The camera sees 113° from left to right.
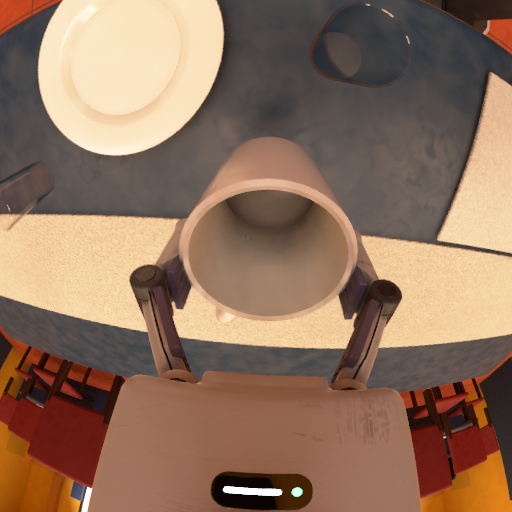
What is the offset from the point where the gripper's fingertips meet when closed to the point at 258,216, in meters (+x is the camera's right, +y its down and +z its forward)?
(-0.004, -0.025, 0.047)

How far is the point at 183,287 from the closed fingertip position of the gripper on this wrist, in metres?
0.048

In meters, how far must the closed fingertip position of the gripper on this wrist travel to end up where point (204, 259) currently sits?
0.033

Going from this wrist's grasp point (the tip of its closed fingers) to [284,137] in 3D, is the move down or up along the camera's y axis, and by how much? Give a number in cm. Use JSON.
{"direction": "up", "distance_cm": 13.7}

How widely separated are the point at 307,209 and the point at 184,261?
0.103m

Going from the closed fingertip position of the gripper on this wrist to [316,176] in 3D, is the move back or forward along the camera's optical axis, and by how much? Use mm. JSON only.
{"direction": "back", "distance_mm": 32}

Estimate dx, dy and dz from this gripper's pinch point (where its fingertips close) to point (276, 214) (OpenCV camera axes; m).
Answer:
(0.008, -0.026, 0.046)

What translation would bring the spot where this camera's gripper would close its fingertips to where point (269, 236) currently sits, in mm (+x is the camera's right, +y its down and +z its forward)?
(3, -11, 47)

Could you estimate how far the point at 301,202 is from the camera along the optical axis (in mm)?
175

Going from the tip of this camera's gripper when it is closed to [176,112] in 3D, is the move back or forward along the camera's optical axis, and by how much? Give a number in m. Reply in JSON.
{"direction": "forward", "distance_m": 0.114}

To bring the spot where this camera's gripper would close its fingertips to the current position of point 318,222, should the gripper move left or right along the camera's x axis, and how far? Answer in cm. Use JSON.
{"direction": "right", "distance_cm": 3.3}

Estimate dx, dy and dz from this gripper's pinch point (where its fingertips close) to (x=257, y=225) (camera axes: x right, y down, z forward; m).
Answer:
(-0.005, -0.019, 0.052)

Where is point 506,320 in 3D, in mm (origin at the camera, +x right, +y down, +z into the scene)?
(742, 191, 493)

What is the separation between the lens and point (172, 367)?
0.076 meters

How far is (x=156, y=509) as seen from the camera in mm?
29

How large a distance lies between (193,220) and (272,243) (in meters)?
0.089

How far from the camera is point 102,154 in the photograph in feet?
0.905

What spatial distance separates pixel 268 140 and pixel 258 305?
0.093 meters

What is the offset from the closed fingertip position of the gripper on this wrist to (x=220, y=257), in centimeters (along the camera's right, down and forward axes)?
(-2.6, 0.4, 0.8)

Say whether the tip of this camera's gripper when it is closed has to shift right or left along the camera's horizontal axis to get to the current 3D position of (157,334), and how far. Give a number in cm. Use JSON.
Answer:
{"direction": "left", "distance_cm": 3.9}
